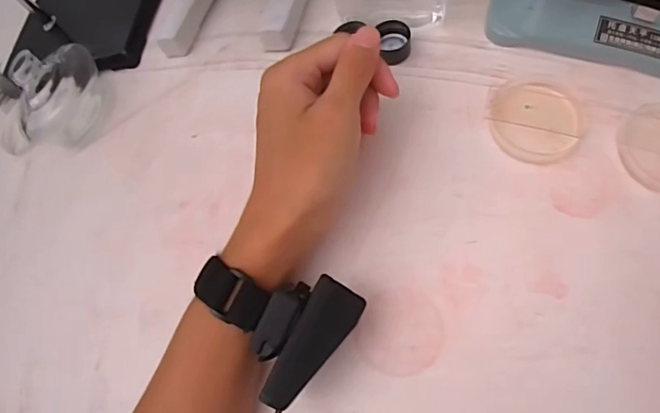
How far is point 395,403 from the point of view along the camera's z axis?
0.272 m

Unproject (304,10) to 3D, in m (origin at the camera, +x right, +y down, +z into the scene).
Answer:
(-0.029, -0.143, 0.365)

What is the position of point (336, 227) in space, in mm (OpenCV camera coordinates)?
(4, 13, 310)

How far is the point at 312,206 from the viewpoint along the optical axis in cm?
25.4

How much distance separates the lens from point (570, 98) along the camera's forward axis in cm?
30.3

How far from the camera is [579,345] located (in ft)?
0.843

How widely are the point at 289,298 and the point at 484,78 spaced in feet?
0.619

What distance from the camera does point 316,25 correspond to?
0.355 m

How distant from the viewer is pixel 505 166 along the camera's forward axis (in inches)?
11.80

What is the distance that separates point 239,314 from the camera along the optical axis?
251 millimetres

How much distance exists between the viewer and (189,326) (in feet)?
0.839

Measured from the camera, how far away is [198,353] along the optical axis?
0.798ft

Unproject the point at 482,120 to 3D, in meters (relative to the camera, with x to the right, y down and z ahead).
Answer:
(0.092, -0.055, 0.310)

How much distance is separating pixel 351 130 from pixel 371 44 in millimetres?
50
